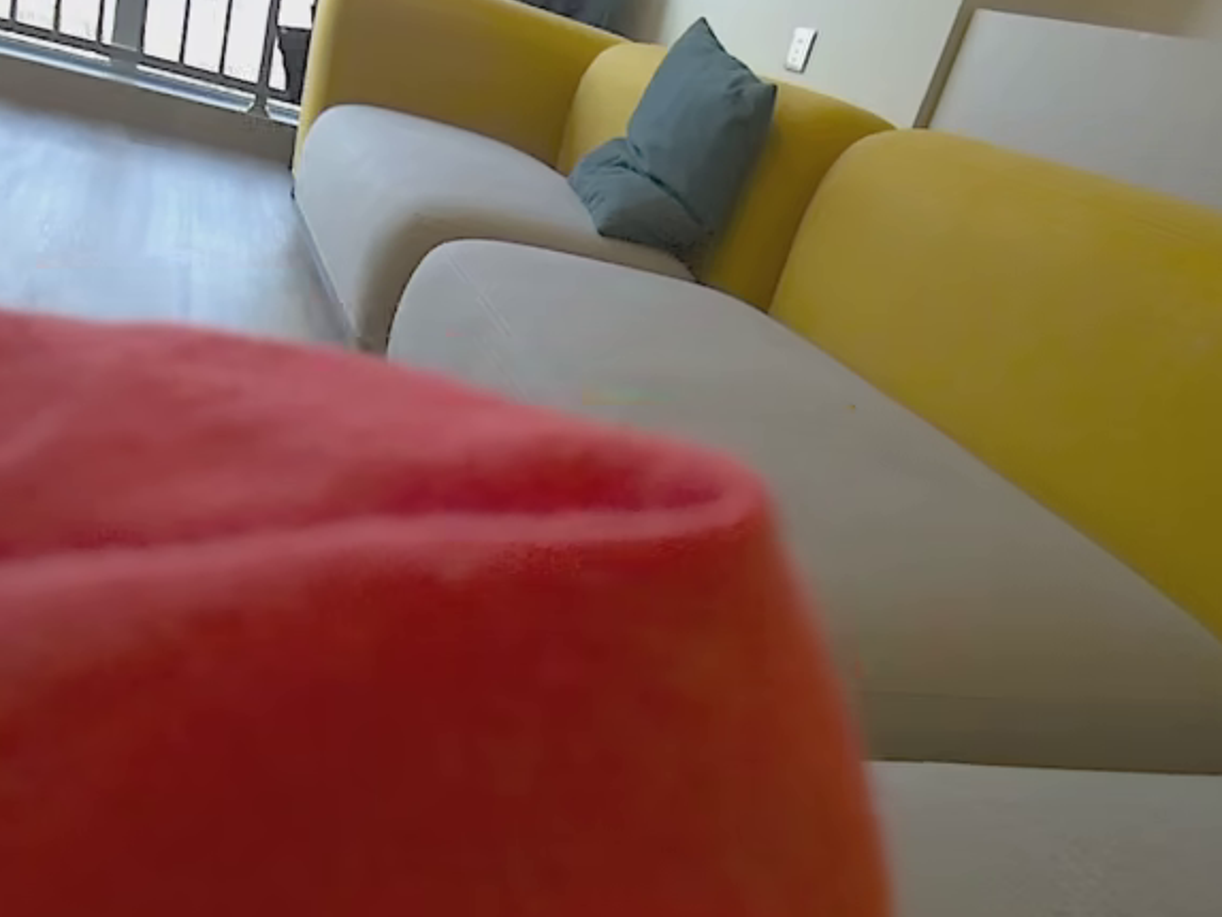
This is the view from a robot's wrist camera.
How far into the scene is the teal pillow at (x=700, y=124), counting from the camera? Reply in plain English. From the lens, the teal pillow at (x=700, y=124) is about 1709 mm away.
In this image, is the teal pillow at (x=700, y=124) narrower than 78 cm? Yes
